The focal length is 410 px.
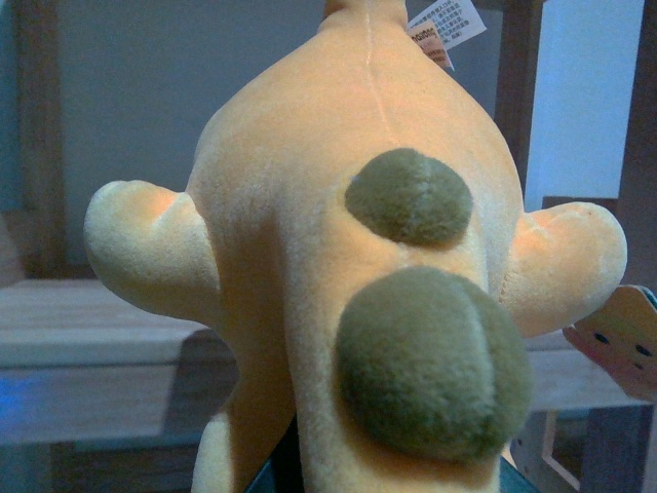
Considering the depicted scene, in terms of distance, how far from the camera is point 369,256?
0.061m

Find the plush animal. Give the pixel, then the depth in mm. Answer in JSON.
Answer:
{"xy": [349, 236], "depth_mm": 64}

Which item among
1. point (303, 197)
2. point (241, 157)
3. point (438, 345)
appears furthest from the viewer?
point (241, 157)

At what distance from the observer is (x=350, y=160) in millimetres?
77

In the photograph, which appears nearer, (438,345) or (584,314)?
(438,345)

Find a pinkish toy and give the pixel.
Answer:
(621, 344)

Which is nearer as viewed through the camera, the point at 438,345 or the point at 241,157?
the point at 438,345

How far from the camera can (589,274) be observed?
0.128 meters

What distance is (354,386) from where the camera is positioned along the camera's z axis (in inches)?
2.06

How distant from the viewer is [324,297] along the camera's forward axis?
6.2 centimetres

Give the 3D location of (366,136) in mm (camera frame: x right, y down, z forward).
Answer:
(8, -24, 86)

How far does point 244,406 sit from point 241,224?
51 mm

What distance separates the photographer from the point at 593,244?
5.06 inches

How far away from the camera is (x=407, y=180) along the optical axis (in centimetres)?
6.1

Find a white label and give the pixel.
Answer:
(447, 23)

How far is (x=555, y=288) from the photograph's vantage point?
12.7 cm

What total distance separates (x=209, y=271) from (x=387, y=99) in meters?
0.066

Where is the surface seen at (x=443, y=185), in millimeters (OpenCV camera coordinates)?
(18, -10, 62)
